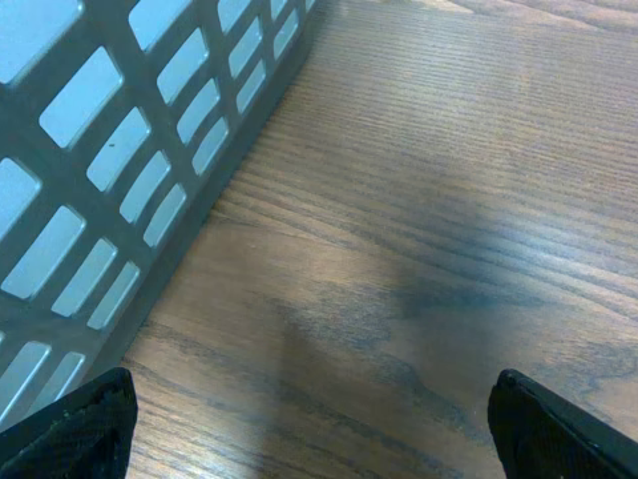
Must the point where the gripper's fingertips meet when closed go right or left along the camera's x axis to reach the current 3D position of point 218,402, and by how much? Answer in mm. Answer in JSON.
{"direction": "left", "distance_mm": 40}

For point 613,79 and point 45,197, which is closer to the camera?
point 45,197

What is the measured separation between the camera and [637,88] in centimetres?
23.7

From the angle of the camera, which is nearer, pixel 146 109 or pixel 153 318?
pixel 146 109

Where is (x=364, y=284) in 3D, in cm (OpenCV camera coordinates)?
(2.1, 2.1, 20.0)

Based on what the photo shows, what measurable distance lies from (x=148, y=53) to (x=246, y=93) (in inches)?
3.36

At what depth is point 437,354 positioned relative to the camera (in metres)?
0.185

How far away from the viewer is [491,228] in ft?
0.684

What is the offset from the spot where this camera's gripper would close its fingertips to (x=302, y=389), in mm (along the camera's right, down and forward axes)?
(-4, 30, 88)

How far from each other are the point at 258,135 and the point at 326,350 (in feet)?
0.407

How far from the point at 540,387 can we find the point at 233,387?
0.438 ft

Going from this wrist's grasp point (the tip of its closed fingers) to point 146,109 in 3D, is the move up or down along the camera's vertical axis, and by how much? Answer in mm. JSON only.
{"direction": "up", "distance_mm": 78}

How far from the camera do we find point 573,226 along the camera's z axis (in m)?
0.206

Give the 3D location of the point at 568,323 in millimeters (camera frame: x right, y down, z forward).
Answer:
(107, 36, 187)

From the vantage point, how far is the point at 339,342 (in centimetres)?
19.0

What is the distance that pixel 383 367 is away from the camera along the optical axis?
184mm

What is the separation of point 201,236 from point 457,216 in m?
0.127

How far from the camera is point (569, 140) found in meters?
0.226

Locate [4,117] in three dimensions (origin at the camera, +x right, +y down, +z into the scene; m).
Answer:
(-0.073, -0.028, 0.097)

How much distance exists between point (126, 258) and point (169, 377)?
0.058 metres

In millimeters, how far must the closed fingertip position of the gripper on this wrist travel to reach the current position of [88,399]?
43

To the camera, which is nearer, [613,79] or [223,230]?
[223,230]

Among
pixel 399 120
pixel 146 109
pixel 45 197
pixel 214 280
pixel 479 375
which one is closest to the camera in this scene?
pixel 45 197

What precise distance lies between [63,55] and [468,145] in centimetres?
18.8

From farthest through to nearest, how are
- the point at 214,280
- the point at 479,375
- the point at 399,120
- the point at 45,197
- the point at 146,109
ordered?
1. the point at 399,120
2. the point at 214,280
3. the point at 479,375
4. the point at 146,109
5. the point at 45,197

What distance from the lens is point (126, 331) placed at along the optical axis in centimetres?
19.0

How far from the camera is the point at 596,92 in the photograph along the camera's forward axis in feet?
0.782
